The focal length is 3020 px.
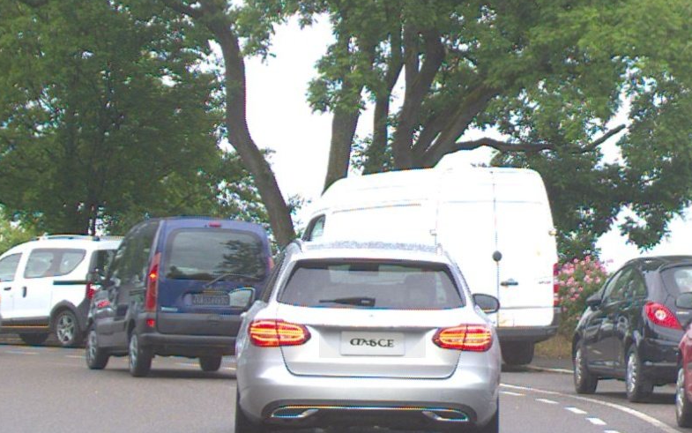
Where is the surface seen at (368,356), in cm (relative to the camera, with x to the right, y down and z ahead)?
(14, 88, 1911)

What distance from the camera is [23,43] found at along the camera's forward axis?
56.4 m

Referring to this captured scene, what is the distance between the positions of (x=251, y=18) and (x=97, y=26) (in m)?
4.90

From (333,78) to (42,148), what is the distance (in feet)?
43.2

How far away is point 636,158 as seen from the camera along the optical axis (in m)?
52.6

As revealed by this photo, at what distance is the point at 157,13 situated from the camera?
183 feet

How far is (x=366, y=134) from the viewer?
53248 mm

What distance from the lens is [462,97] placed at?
53.9m

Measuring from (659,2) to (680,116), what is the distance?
1.73 m

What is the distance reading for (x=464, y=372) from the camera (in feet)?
62.8

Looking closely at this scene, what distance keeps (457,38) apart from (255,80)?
493cm

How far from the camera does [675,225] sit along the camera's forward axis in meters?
51.9

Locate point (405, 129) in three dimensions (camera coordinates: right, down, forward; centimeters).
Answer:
(109, -157, 5496)

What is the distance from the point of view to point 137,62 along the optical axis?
55907 millimetres

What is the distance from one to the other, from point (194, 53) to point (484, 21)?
11.6m

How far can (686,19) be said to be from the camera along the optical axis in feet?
142

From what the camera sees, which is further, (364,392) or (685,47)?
(685,47)

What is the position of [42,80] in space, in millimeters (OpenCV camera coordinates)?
(-5654, -2512, 56589)

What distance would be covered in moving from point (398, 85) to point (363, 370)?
26.7 m
